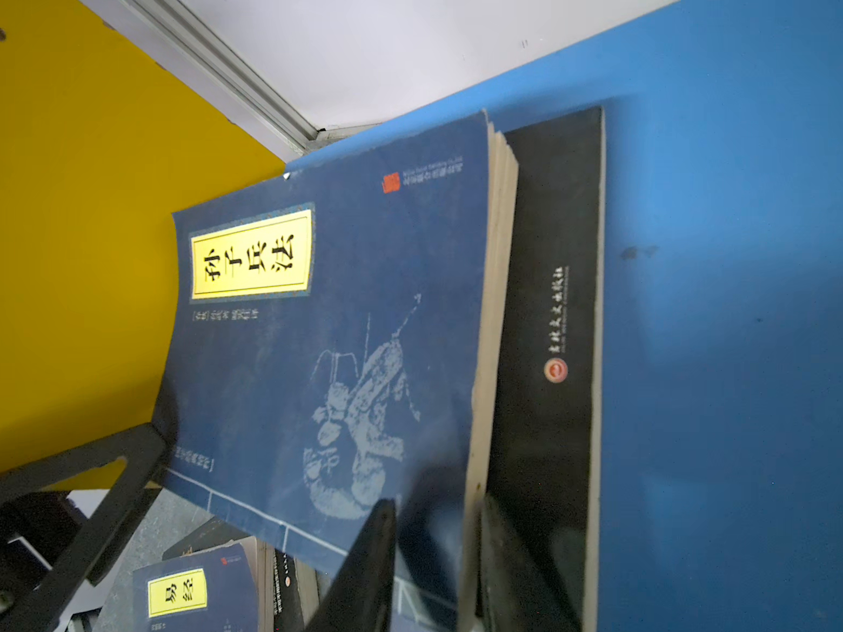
Looking at this photo, which direction (right or left) should the gripper shift to avoid the yellow label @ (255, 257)? Answer: right
Does the navy book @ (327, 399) need to move down or up in the image so that it reaches the yellow label? Answer: up
To back the gripper away from the navy book along the image's horizontal axis, should it move left or right? Answer: right
